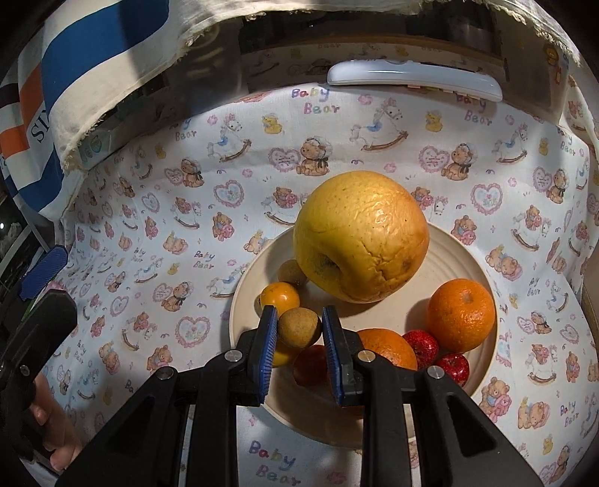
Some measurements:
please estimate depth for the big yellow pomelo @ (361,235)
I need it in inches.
About 4.5 in.

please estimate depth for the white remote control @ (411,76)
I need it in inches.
I'd estimate 4.4 in.

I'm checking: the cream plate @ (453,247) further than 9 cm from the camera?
yes

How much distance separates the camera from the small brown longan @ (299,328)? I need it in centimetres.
It's 11.6 cm away.

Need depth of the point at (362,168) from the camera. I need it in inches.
7.3 in, roughly.

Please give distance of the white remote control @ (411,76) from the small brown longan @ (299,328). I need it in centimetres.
About 18.2 cm.

